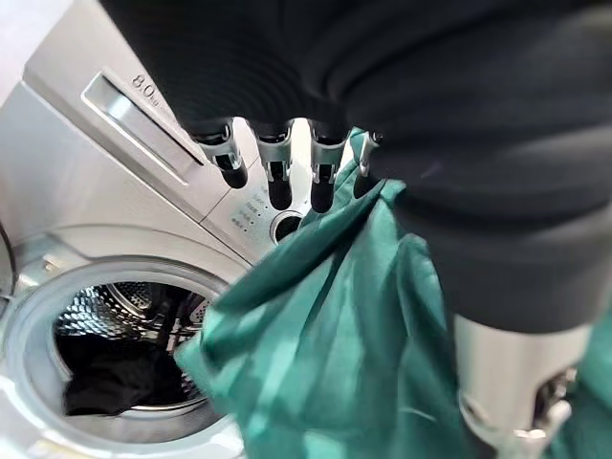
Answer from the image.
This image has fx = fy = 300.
Depth ordering question: the spot at pixel [252, 208] in front of the spot at pixel [434, 178] relative to the camera? No
Depth ordering question: the spot at pixel [104, 26] in front of the spot at pixel [310, 28] relative to the camera? No
Say the depth of the spot at pixel [453, 263]. Use cm. 7.7 centimetres
